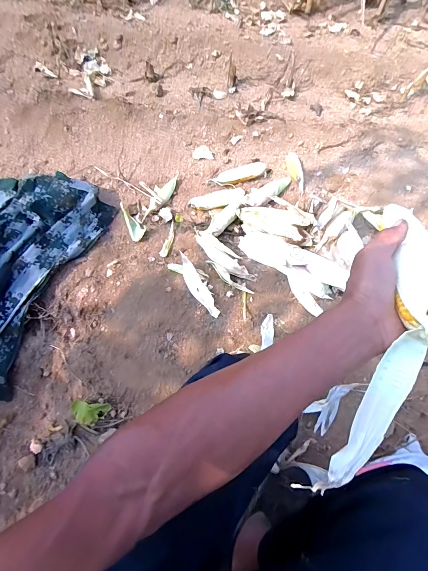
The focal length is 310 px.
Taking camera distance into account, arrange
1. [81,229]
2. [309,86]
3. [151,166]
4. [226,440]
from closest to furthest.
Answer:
[226,440]
[81,229]
[151,166]
[309,86]

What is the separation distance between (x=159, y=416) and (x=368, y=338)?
0.658ft

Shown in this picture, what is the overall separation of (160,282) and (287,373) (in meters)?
0.638

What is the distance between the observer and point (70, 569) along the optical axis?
7.52 inches

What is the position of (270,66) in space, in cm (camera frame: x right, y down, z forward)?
(24.4, -94.7, 134.9)

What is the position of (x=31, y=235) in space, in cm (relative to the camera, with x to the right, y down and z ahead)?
(-54.4, -14.9, 91.6)

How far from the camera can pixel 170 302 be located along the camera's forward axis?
84.3 cm

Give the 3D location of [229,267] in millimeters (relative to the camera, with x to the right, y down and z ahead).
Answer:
(44, -53, 908)

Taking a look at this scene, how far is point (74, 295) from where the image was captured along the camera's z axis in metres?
0.862

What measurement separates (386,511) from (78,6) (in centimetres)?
215.1

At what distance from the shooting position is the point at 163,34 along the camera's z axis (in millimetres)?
1386

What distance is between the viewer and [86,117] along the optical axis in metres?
1.181

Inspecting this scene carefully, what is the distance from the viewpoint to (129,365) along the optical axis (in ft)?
2.662

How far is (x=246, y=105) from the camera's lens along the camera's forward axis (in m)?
1.259

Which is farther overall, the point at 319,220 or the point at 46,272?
the point at 319,220

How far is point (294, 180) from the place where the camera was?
3.588 feet

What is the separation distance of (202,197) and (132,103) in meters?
0.539

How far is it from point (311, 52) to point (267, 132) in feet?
1.781

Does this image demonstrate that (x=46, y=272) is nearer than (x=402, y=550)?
No

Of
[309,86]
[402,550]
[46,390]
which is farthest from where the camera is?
[309,86]

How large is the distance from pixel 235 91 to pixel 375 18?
897 mm

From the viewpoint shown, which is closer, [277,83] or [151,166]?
[151,166]

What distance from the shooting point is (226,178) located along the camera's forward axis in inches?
42.59
